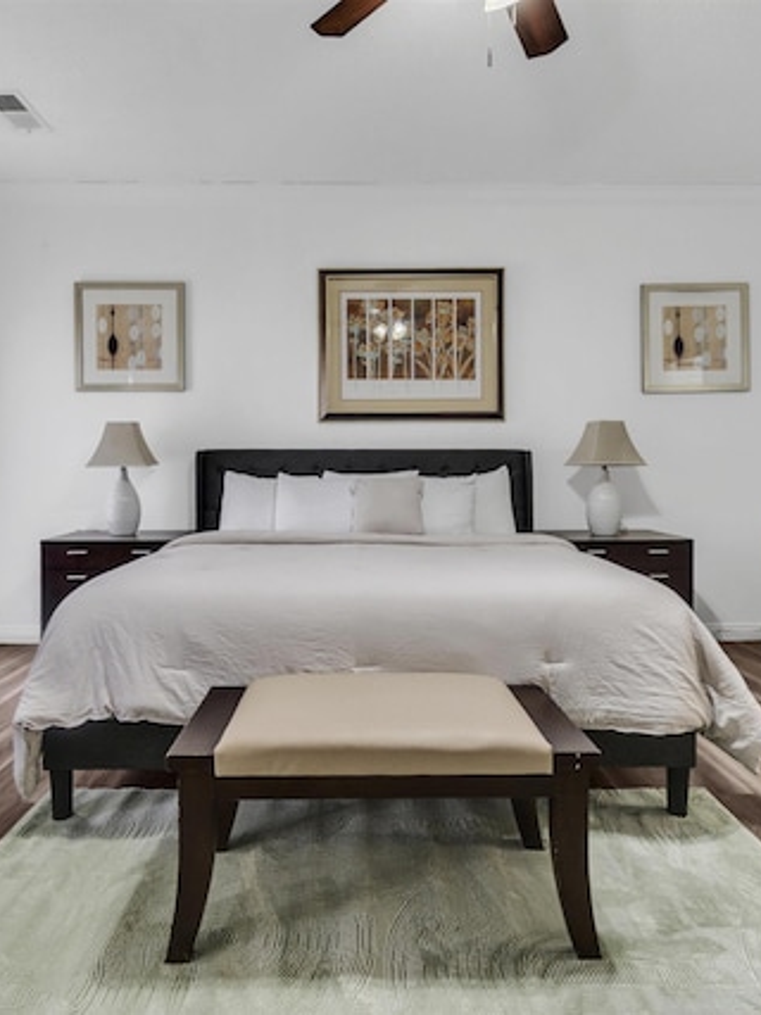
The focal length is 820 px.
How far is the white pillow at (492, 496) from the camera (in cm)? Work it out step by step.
Edge pixels: (499, 467), (506, 535)
Physical size ≈ 37.5 cm
Apparent size = sqrt((506 - 499)^2 + (535 - 467)^2) = 68 px
Depth = focal length * physical size / apparent size = 820 * 37.5 / 68 = 452.2 cm
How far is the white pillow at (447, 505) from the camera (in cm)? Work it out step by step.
Edge pixels: (447, 476), (447, 535)
Physical size ≈ 31.2 cm
Apparent size = 535 - 476 = 59 px
Depth = focal length * physical size / apparent size = 820 * 31.2 / 59 = 433.6 cm
